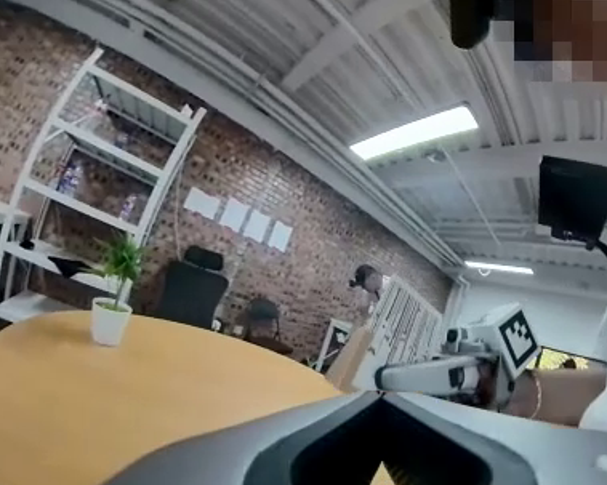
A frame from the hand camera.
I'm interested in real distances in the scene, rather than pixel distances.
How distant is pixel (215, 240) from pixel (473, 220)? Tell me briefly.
Roughly 3.65 metres.
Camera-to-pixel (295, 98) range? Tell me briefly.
The camera is 2.74 metres from pixel (295, 98).
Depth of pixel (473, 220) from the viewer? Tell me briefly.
Close to 3.23 metres.
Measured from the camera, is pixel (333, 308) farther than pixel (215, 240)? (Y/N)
Y
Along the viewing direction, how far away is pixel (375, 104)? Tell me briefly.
I'd estimate 2.33 metres.
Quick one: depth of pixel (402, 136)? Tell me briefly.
Depth: 1.78 metres.
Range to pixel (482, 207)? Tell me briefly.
Estimated at 2.84 metres.
